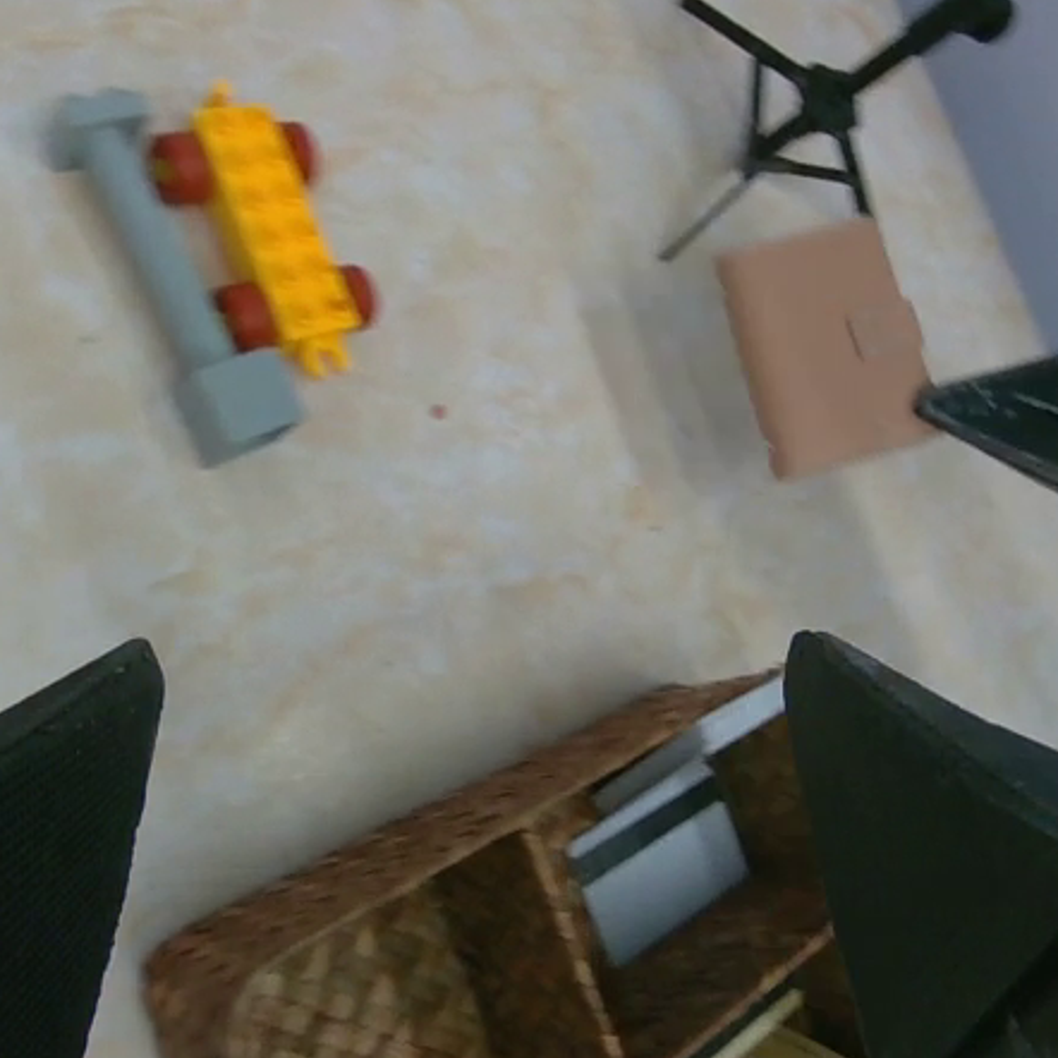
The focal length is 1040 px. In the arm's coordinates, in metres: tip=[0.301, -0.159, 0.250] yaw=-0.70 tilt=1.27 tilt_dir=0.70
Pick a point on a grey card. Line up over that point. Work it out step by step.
Grey card: at (669, 848)
Where the gripper would land: (134, 799)
Error right in the image ~ 0.226 m
Error up in the image ~ -0.007 m
Image right, in the arm's axes = (cos(yaw), sin(yaw)) = (cos(-0.70), sin(-0.70)) = (0.765, -0.644)
Image up, in the arm's axes = (-sin(yaw), cos(yaw)) = (0.644, 0.765)
Move = error right * image right + error up * image up = 0.226 * (0.765, -0.644) + (-0.007) * (0.644, 0.765) = (0.168, -0.151) m
New position = tip + move = (0.301, -0.159) + (0.168, -0.151) = (0.469, -0.310) m
Distance to move = sqrt(0.168**2 + (-0.151)**2) = 0.226 m
Lined up before moving (within 0.02 m)? 0.226 >= 0.02, so no
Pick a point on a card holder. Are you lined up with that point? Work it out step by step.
Card holder: at (829, 345)
Where the gripper would land: (134, 799)
Error right in the image ~ 0.256 m
Error up in the image ~ 0.200 m
Image right, in the arm's axes = (cos(yaw), sin(yaw)) = (cos(-0.70), sin(-0.70)) = (0.765, -0.644)
Image up, in the arm's axes = (-sin(yaw), cos(yaw)) = (0.644, 0.765)
Move = error right * image right + error up * image up = 0.256 * (0.765, -0.644) + 0.200 * (0.644, 0.765) = (0.325, -0.012) m
New position = tip + move = (0.301, -0.159) + (0.325, -0.012) = (0.626, -0.171) m
Distance to move = sqrt(0.325**2 + (-0.012)**2) = 0.325 m
Lined up (within 0.02 m)? 0.325 >= 0.02, so no
